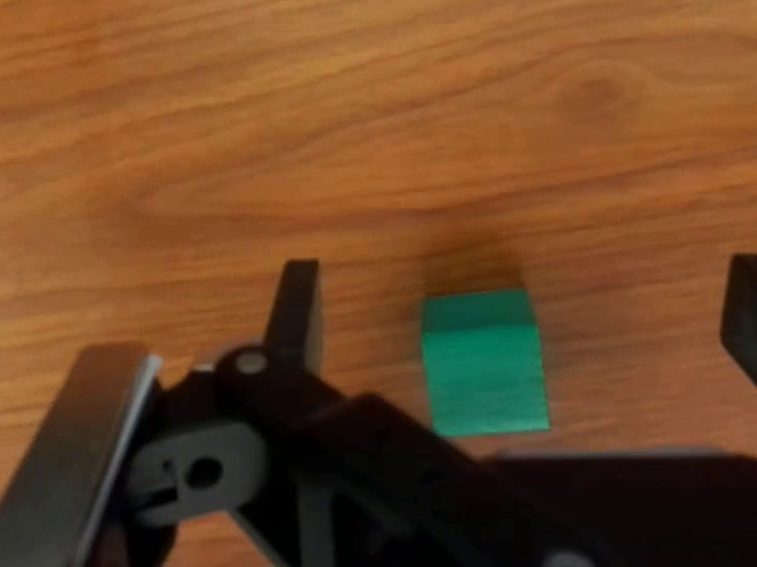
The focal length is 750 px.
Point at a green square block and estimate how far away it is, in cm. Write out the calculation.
Position in the image: (487, 375)
Edges: (476, 293), (490, 434)
Size in pixels = √((490 − 476)² + (434 − 293)²) = 142 px
Real size ≈ 3.8 cm
Distance = focal length × real size / size in pixels = 750 × 3.8 / 142 = 20.1 cm
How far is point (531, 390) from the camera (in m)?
0.19
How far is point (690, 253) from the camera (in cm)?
20.8
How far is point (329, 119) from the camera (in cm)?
21.1
